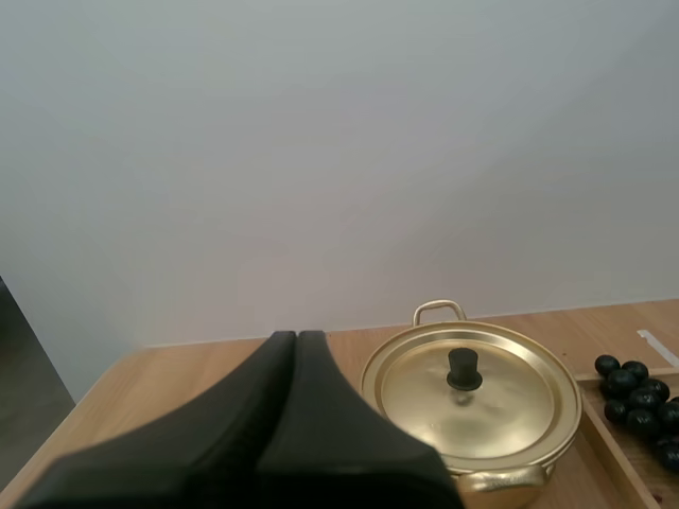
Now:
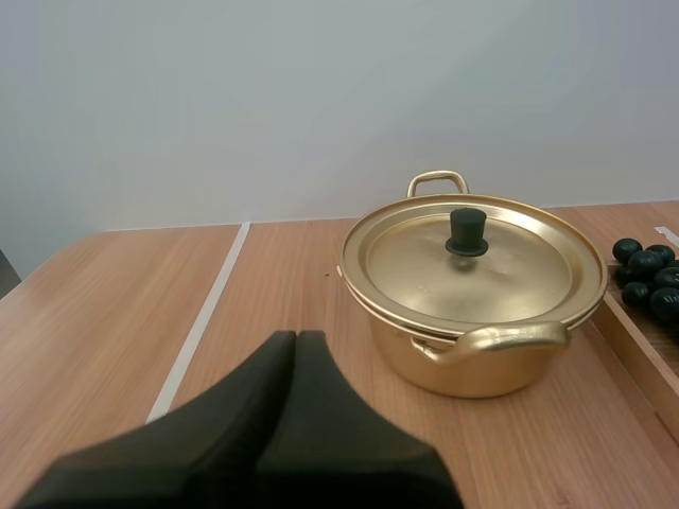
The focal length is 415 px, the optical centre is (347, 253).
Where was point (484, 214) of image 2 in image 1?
[476, 355]
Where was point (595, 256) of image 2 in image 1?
[573, 386]
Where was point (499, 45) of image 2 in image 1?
[482, 186]
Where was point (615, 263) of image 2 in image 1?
[598, 377]
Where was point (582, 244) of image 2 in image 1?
[562, 372]
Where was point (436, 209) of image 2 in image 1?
[439, 336]
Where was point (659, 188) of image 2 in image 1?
[638, 291]
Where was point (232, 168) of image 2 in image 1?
[260, 291]
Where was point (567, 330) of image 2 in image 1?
[545, 471]
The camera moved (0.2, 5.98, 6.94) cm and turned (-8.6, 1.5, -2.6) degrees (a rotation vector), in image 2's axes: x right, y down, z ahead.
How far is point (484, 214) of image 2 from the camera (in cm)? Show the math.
Same point in image 1: (476, 355)
Lens distortion: small
With the camera's turn undone = (476, 355) rotated by (8.6, -1.5, 2.6) degrees = (458, 296)
Parallax in y = 296 - 214 = 82 px
Pixels from centre = 296 - 253 = 43 px
Depth = (focal length × move down - pixels from centre × move ahead) / parallax = (415 × 5.98 - 43 × 6.94) / 82 = (2481.7 - 298.42) / 82 = 2183.28 / 82 = 26.6 cm
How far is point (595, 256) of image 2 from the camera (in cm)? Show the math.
Same point in image 1: (573, 386)
Lens distortion: small
With the camera's turn undone = (573, 386) rotated by (8.6, -1.5, 2.6) degrees = (547, 328)
Parallax in y = 328 - 256 = 72 px
Pixels from centre = 328 - 253 = 75 px
Depth = (focal length × move down - pixels from centre × move ahead) / parallax = (415 × 5.98 - 75 × 6.94) / 72 = (2481.7 - 520.5) / 72 = 1961.2 / 72 = 27.2 cm
